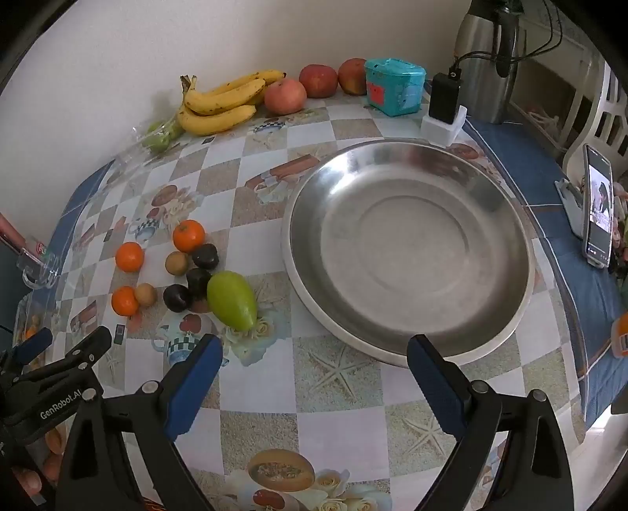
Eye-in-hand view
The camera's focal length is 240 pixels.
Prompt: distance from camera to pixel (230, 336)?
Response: 19.4 centimetres.

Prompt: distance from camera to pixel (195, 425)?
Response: 16.0 centimetres.

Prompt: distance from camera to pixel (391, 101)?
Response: 28.2 centimetres.

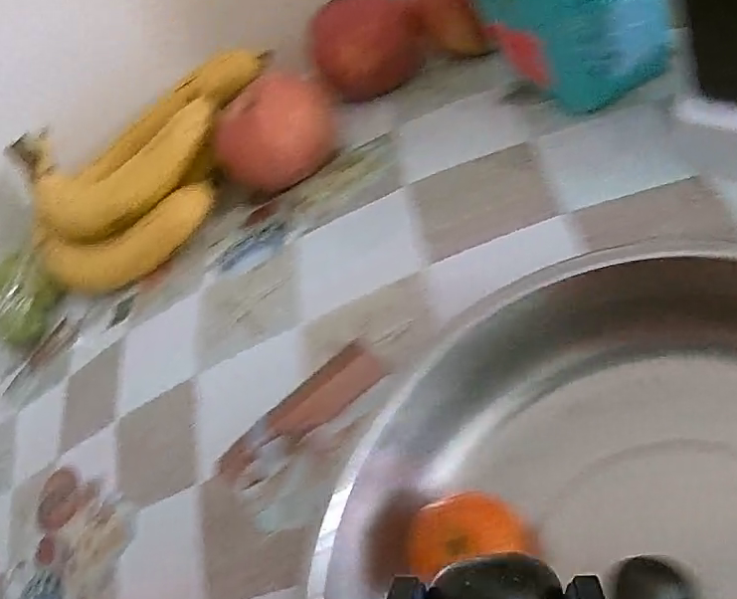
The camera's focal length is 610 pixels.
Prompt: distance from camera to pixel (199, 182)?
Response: 39.4 centimetres.

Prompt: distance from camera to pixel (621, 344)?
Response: 19.8 centimetres.

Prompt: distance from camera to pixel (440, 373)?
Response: 20.4 centimetres.

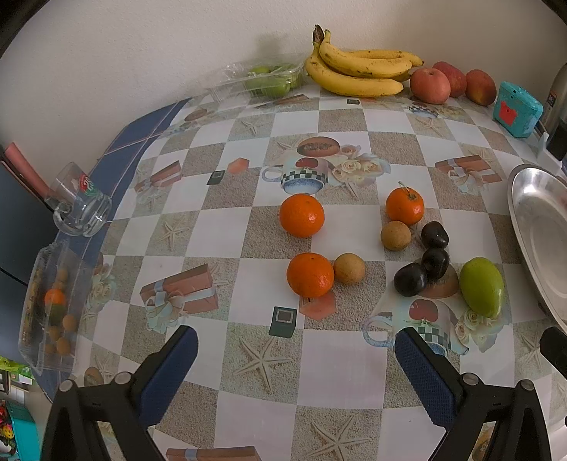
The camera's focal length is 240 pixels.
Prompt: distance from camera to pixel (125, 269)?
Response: 24.9 centimetres.

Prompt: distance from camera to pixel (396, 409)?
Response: 12.3 centimetres.

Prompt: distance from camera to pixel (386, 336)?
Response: 15.5 centimetres.

